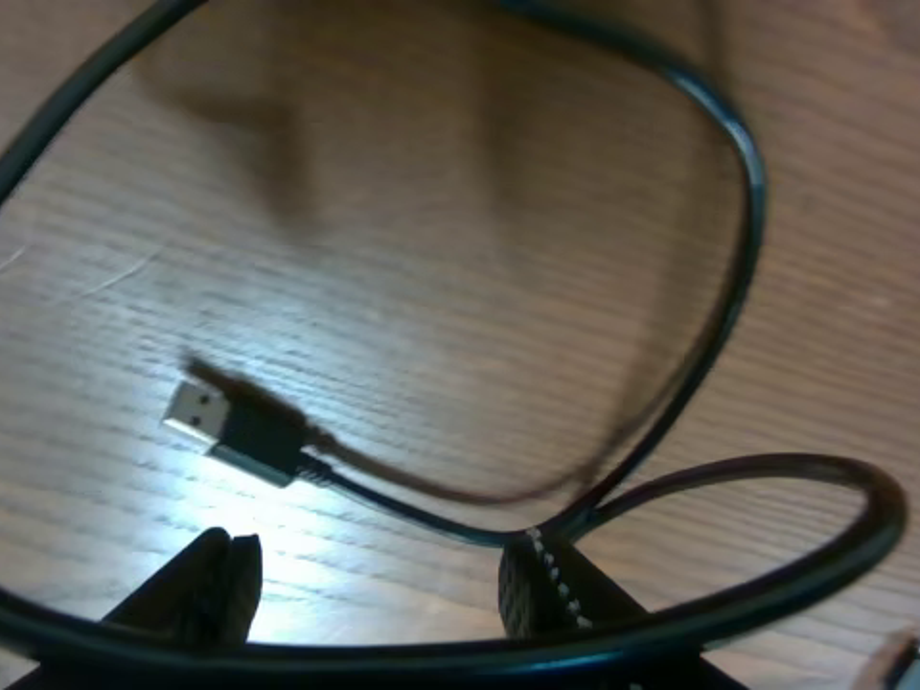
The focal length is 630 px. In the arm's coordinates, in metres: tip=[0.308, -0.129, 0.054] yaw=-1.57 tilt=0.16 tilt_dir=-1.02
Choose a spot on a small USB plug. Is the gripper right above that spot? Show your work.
Small USB plug: pixel (252, 430)
Going straight down, the gripper lands at: (343, 388)
Error right in the picture ≈ -0.022 m
Error up in the picture ≈ -0.007 m
Picture right, in the arm's axes = (cos(yaw), sin(yaw)) = (cos(-1.57), sin(-1.57)) = (0.001, -1.000)
Picture up, in the arm's axes = (-sin(yaw), cos(yaw)) = (1.000, 0.001)
Move = error right × picture right + error up × picture up = -0.022 × (0.001, -1.000) + (-0.007) × (1.000, 0.001) = (-0.007, 0.022) m
Goal = tip + move = (0.308, -0.129) + (-0.007, 0.022) = (0.301, -0.107) m
Length of the move = √((-0.007)² + 0.022²) = 0.023 m
Lined up (within 0.02 m)? 0.023 ≥ 0.02, so no
